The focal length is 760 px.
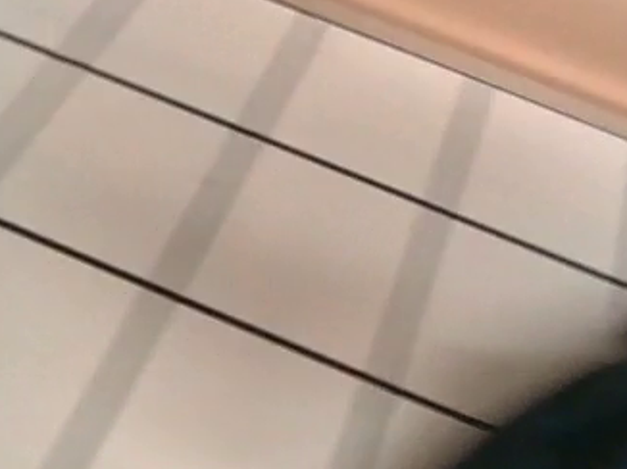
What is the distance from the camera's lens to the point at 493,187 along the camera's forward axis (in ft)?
1.283

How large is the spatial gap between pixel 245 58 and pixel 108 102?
3.10 inches

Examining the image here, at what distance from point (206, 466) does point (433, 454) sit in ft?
0.298

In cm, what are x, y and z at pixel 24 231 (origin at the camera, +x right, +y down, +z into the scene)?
(-12.7, -0.1, 32.7)

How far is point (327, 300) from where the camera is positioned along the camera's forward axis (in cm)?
33.5

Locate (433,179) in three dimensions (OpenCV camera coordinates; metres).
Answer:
(0.060, -0.027, 0.386)

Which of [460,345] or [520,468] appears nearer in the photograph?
[520,468]

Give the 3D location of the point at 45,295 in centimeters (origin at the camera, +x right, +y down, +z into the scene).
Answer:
(-11.2, 2.5, 31.1)

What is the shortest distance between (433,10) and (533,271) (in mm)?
172

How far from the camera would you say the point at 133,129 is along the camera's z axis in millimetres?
369

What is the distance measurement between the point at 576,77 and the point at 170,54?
22.8 cm

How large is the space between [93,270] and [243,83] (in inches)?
5.29

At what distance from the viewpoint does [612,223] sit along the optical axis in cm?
39.1

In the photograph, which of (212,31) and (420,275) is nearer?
(420,275)

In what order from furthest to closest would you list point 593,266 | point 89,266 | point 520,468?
point 593,266
point 89,266
point 520,468

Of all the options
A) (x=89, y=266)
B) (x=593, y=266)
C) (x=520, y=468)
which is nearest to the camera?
(x=520, y=468)

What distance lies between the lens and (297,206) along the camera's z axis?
0.361 metres

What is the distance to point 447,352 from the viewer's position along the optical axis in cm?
33.2

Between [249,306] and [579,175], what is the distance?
0.196m

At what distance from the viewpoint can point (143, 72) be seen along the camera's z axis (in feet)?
1.281

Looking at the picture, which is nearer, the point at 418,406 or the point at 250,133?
the point at 418,406

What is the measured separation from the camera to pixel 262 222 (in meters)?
0.352

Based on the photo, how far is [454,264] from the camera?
35.9 cm
